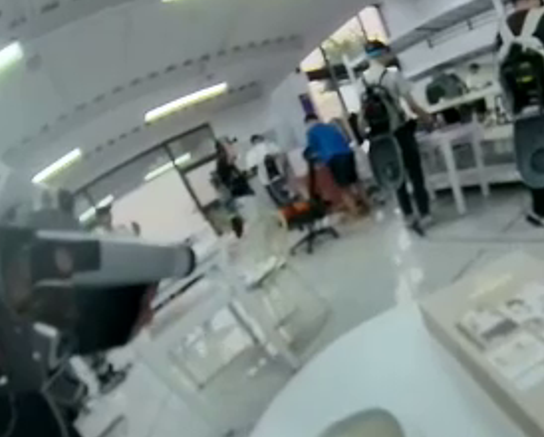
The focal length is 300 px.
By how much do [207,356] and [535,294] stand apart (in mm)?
2495

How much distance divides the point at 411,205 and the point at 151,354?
2.401m

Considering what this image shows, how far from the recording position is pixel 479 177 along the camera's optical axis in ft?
8.804

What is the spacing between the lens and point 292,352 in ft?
5.659

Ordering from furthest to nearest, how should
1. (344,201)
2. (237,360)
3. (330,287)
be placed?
(344,201)
(330,287)
(237,360)

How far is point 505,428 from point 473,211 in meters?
2.689

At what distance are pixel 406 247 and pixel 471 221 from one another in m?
0.611

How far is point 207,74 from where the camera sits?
15.248 ft

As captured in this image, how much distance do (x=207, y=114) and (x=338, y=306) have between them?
521.5 cm

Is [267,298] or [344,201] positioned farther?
[344,201]

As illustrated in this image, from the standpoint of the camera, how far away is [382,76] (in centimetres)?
240.2

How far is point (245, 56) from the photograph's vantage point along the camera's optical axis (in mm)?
4596

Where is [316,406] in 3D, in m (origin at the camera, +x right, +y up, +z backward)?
(0.039, -0.223, -0.316)

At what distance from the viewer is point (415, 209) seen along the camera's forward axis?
8.648ft

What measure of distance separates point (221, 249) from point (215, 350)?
1306mm

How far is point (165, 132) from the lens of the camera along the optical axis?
606.3 cm

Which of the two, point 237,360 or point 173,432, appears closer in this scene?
point 173,432

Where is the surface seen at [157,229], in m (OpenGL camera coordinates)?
(-2.108, -0.139, -5.969)

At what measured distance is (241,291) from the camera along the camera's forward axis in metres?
1.486

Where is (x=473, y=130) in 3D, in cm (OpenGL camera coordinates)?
(173.8, 94.7, -240.4)

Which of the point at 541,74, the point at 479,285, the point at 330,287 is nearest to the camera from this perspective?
the point at 479,285

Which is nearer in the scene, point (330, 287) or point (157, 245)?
point (157, 245)

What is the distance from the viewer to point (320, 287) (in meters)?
2.433
